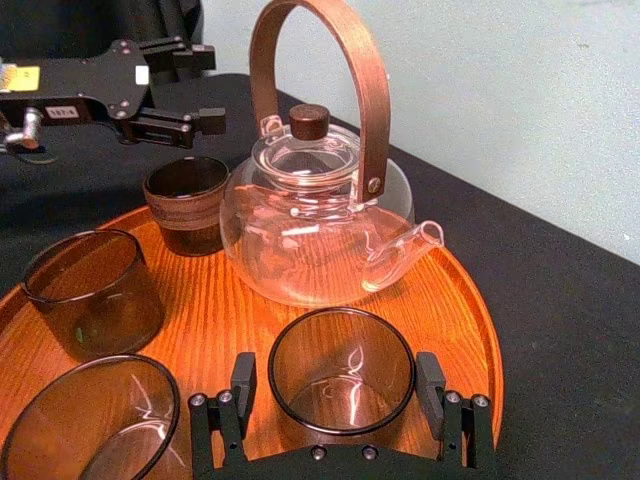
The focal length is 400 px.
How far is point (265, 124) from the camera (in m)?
0.295
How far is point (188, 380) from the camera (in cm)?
23.8
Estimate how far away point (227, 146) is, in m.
0.513
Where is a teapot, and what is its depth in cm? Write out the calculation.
Pixel: (312, 240)
Opposite edges: (256, 23), (354, 300)
Apparent size = sqrt((354 - 256)^2 + (300 - 23)^2) = 294 px
True size: about 18.7 cm
Depth = focal length * true size / apparent size = 400 * 18.7 / 294 = 25.4 cm
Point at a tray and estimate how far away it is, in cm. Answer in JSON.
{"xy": [216, 320], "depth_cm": 27.6}
